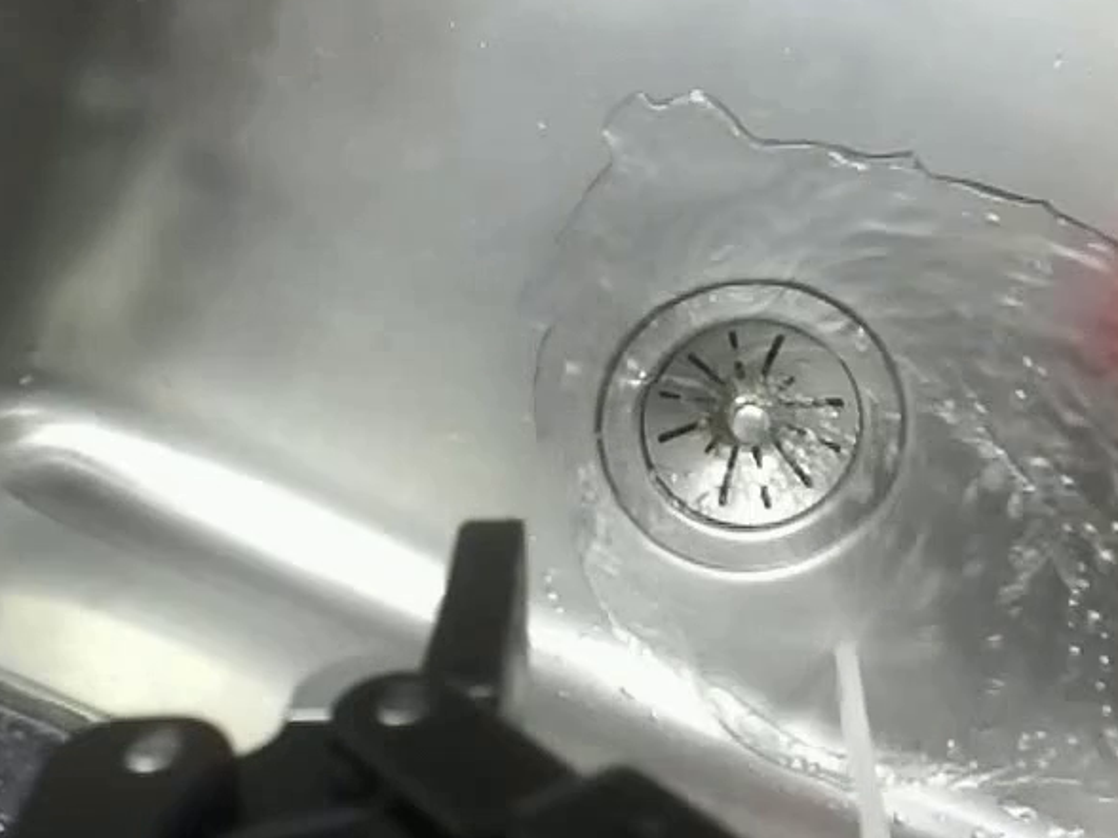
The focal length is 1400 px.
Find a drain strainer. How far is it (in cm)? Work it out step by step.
Position in the image: (755, 399)
Edge pixels: (599, 426), (900, 426)
Size in the image = 900 − 599 = 301 px
Real size ≈ 11.0 cm
Depth = focal length × real size / size in the image = 1400 × 11.0 / 301 = 51.2 cm
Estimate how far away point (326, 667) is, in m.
0.486
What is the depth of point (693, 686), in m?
0.537
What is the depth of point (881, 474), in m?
0.518
